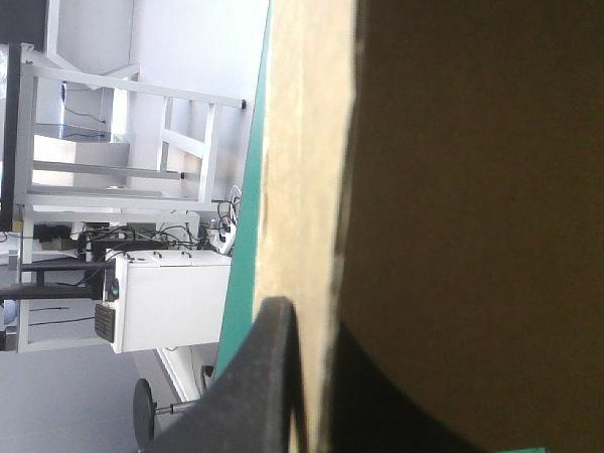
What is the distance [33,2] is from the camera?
287.8 centimetres

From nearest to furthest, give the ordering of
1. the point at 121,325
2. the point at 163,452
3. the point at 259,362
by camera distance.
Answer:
the point at 163,452
the point at 259,362
the point at 121,325

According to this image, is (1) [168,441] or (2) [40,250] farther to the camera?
(2) [40,250]

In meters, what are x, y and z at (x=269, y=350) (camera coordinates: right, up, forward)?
(-0.006, -0.022, 0.091)

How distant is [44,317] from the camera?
2.593 m

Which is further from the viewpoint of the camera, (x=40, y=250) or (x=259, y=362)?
(x=40, y=250)

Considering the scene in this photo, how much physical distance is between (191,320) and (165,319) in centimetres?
13.0

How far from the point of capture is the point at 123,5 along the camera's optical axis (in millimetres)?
3812

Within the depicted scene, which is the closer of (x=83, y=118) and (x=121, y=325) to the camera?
(x=121, y=325)

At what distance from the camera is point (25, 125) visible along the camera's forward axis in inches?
79.02

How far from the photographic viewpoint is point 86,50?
12.296 ft

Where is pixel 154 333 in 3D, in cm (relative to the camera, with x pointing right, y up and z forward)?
(-68.6, -49.8, 234.6)

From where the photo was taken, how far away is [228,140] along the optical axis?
2.497 m

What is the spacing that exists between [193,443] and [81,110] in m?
3.930

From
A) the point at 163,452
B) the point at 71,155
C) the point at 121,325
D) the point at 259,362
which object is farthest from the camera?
the point at 71,155

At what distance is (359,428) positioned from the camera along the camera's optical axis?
68 mm

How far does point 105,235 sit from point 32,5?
148.5cm

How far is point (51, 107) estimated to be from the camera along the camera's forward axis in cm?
347.6

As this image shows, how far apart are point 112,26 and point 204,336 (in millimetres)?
2670

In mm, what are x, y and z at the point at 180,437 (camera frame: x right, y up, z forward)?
(-16, -27, 67)

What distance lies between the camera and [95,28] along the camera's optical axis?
3.745 m

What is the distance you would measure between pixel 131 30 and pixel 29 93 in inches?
83.78
